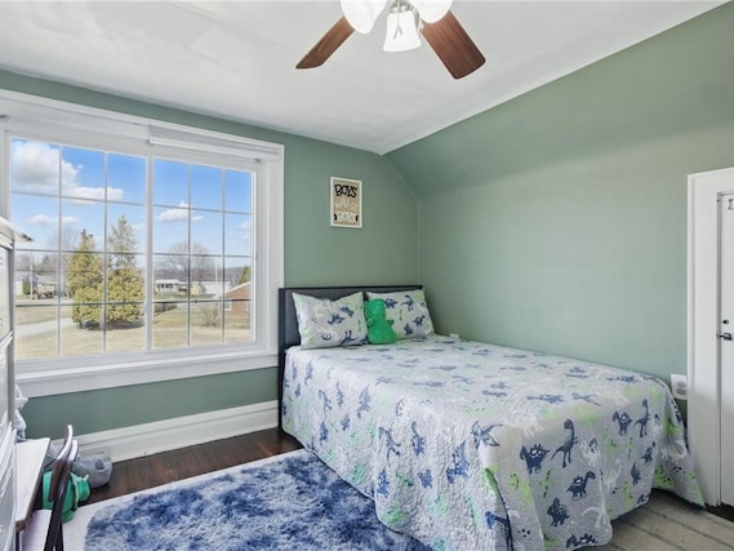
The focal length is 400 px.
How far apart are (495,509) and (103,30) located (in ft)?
8.93

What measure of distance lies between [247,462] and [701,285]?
286 cm

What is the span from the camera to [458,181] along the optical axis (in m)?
3.60

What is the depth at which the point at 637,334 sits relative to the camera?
247 centimetres

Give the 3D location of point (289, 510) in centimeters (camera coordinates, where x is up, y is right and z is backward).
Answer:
(-121, -40, -206)

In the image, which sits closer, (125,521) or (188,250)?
(125,521)

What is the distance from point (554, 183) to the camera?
2.92m

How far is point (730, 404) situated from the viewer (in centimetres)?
213

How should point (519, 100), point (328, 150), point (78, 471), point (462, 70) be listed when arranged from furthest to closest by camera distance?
1. point (328, 150)
2. point (519, 100)
3. point (78, 471)
4. point (462, 70)

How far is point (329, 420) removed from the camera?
2.51m

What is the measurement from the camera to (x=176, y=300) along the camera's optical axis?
115 inches

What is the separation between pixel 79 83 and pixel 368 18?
212 centimetres

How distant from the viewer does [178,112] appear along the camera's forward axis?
285cm

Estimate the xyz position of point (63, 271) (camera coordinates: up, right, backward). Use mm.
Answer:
(24, -1952, -2515)

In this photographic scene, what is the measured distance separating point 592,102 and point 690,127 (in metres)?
0.50

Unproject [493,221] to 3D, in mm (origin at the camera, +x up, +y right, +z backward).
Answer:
(452, 1051, -3381)

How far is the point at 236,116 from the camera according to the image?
3002 millimetres

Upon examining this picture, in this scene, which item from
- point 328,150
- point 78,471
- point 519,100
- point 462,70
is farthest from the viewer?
point 328,150

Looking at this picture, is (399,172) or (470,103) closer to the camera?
(470,103)

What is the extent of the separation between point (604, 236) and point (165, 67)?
2.88 metres

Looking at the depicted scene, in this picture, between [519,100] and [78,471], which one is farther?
[519,100]

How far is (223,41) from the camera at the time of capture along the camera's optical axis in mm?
2035

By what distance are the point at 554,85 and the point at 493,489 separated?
2.28 meters
